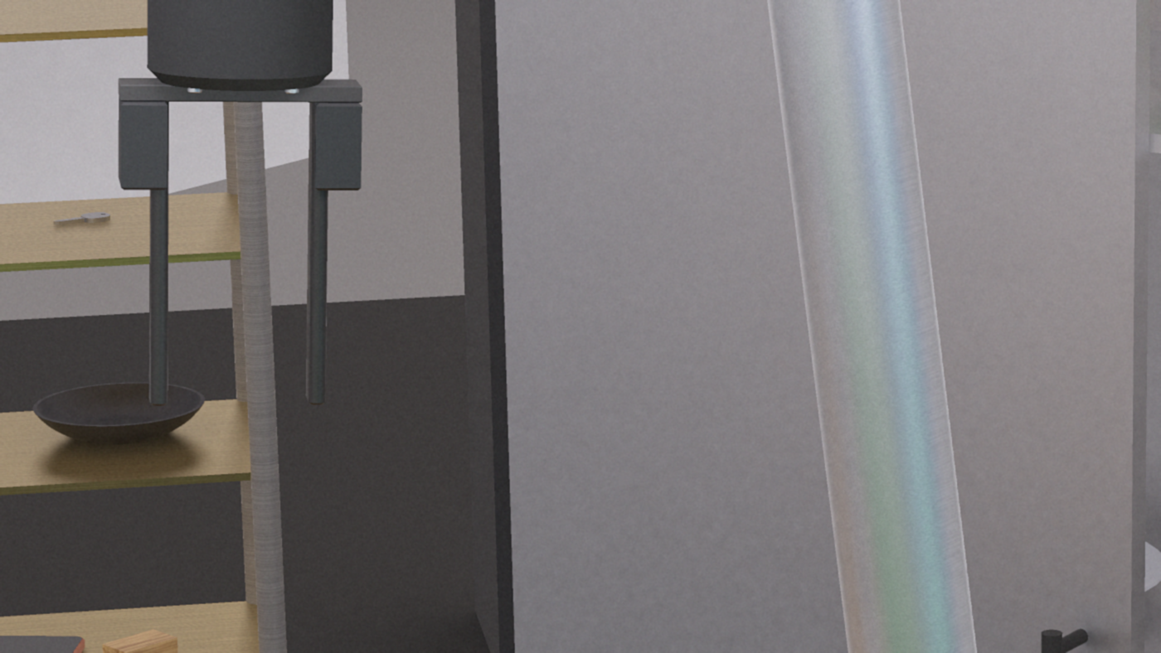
Q: What's the distance to the point at x=800, y=609 from the camera position? No need to be exact. Answer in a sentence.
A: The point at x=800, y=609 sits about 2.1 m away.
Q: Give an estimate of the distance between the point at x=697, y=342 and the point at x=1052, y=646. No need to be exact. Answer in a sentence.
A: That's roughly 0.3 m.
Q: Okay, how far behind the point at x=176, y=12 does the point at x=1052, y=646 sit? No need to be exact. Tell me briefly.
A: Around 0.6 m deeper.
Q: Check the photo: how much farther is the point at x=697, y=342 than the point at x=845, y=62? No need to be exact. Tell me briefly.
A: Approximately 0.9 m.
Q: Estimate how far from the lens the point at x=109, y=123 is. No need to be exact. Tell me briefly.
A: Maybe 6.5 m.
Q: Give me the depth of the point at x=1148, y=108. No need to be exact. Answer in a sentence.
A: It's about 2.0 m away.
Q: For the log: distance between the point at x=845, y=62 and the point at x=1148, y=108? No need to be exact. Answer in a sentence.
A: The distance is about 0.7 m.
